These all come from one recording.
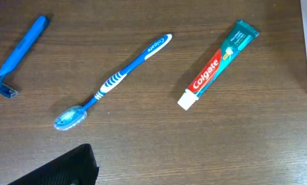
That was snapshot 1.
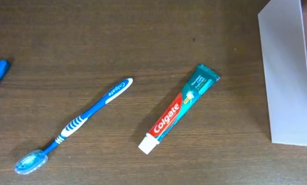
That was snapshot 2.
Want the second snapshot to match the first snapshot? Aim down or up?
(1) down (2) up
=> 1
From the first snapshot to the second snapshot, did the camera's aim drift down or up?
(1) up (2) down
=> 1
